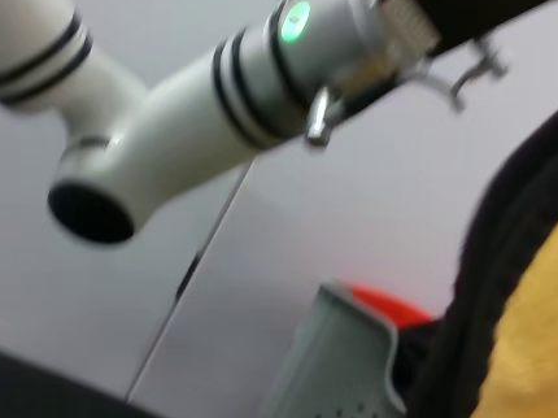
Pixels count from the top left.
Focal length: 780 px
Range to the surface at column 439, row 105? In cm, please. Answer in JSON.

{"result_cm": 66.7}

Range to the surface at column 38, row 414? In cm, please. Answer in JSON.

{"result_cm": 56.2}

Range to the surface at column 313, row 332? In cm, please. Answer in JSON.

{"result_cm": 48.4}

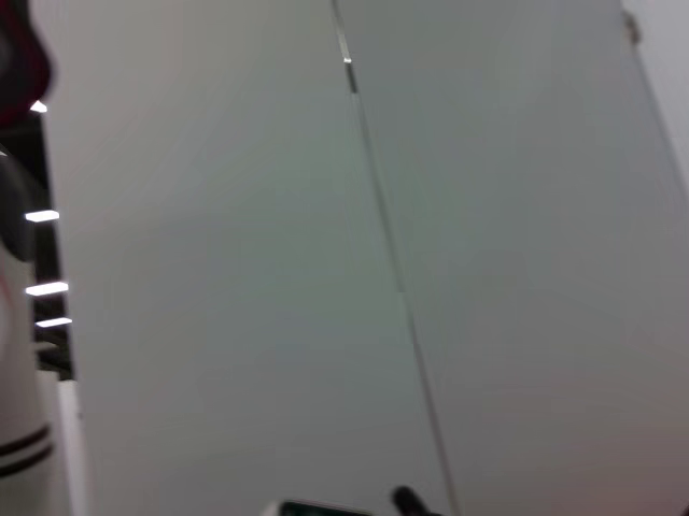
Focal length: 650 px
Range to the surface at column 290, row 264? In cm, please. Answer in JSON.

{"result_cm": 74.2}

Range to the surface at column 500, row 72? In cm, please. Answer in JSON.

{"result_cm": 81.9}

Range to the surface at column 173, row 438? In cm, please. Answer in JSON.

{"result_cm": 70.4}

